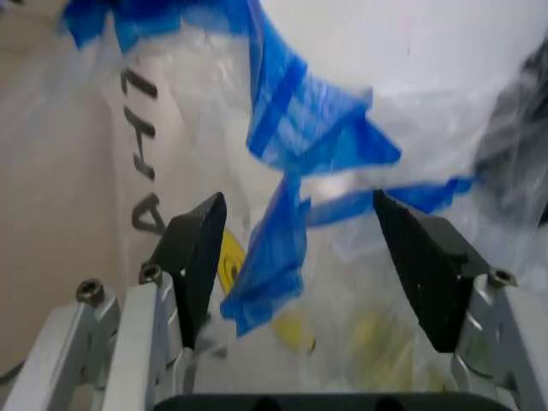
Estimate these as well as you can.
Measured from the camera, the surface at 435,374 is 215 mm away.
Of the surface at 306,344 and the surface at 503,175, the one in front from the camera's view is the surface at 503,175.
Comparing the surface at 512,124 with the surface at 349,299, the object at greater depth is the surface at 349,299.
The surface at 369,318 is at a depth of 257 mm.
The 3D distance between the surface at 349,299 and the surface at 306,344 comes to 76 mm.
